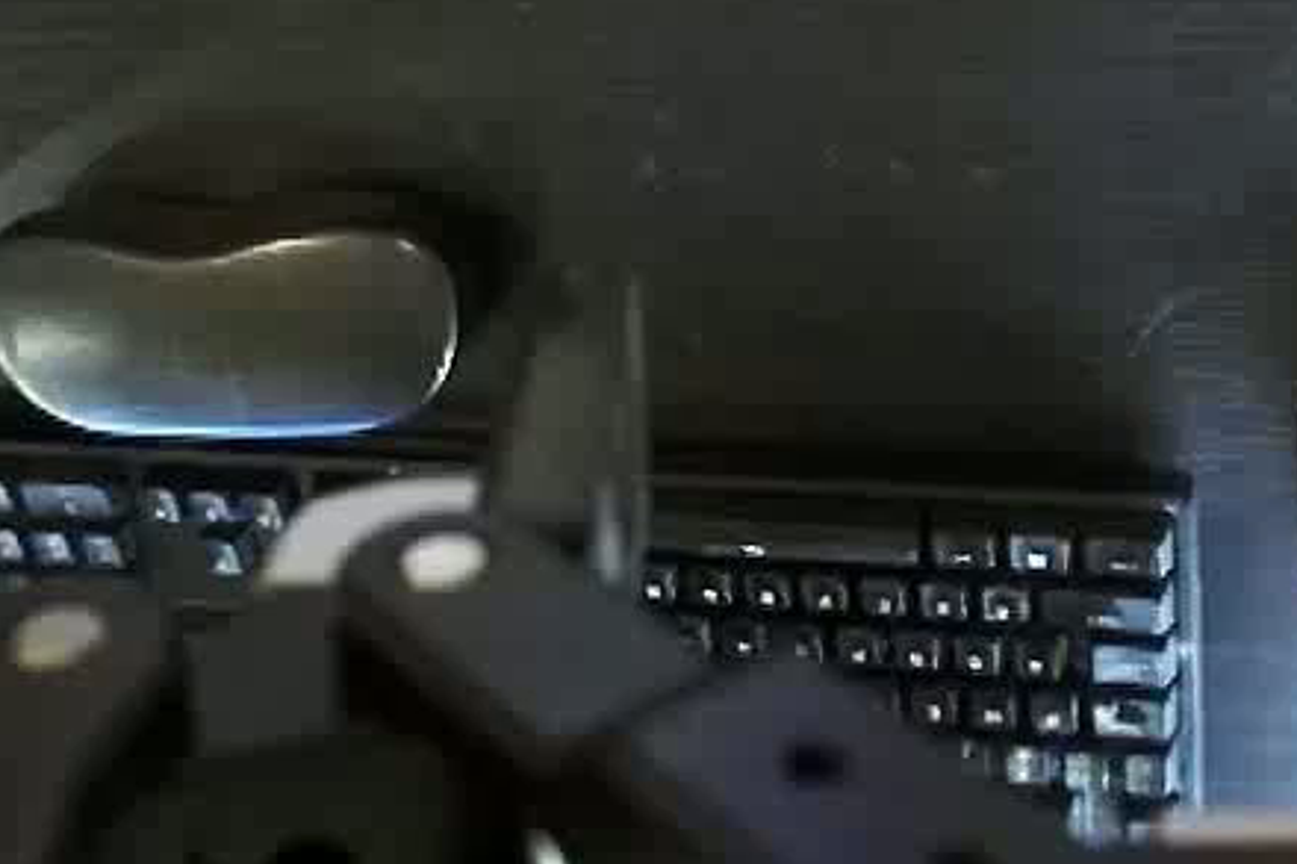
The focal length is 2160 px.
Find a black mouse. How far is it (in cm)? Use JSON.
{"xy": [184, 316], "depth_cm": 67.7}
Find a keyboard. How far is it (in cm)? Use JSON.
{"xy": [983, 591], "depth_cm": 67.2}
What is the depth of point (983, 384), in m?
0.68
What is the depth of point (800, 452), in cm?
70.4
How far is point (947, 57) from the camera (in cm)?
62.9
